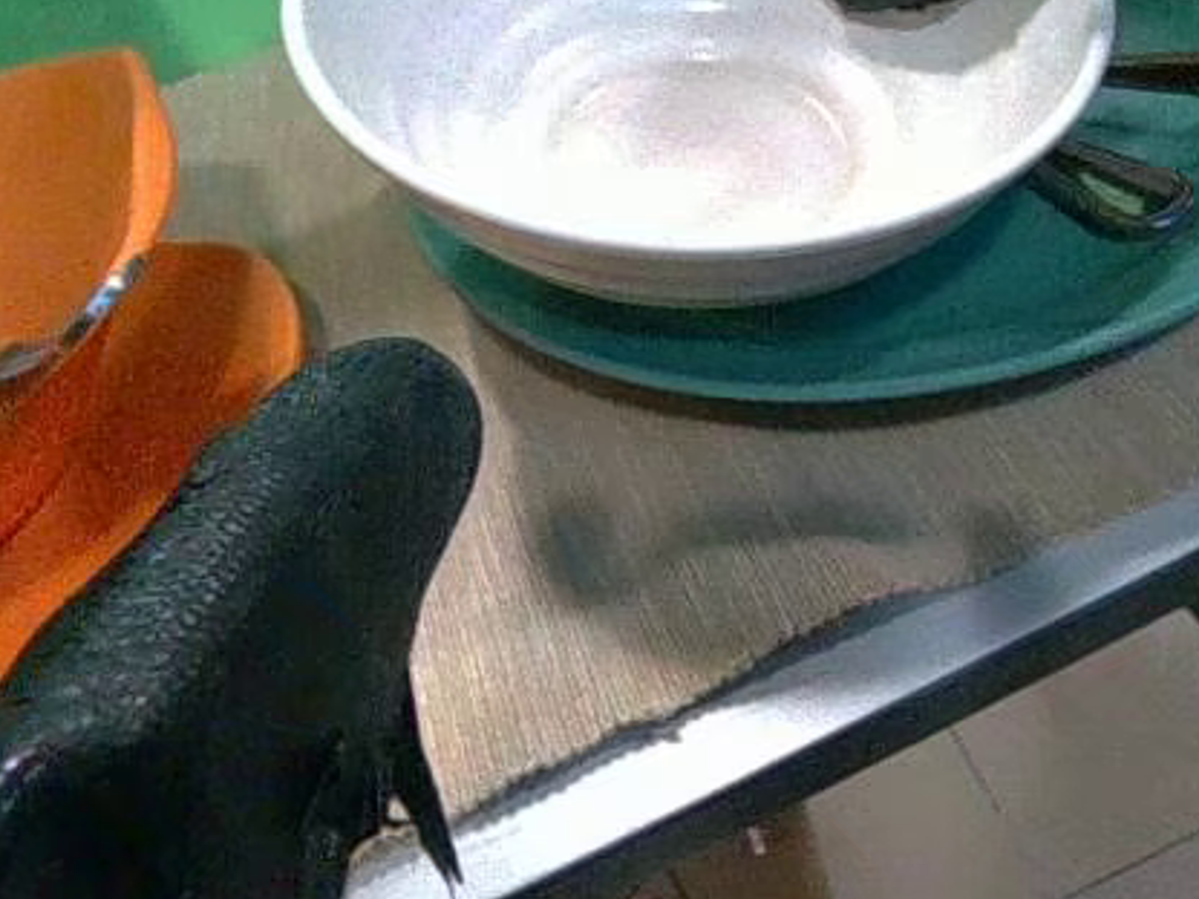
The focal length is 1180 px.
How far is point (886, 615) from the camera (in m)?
0.205
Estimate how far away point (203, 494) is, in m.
0.070
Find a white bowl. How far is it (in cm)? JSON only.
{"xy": [563, 15], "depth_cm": 29.1}
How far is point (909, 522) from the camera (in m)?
0.216
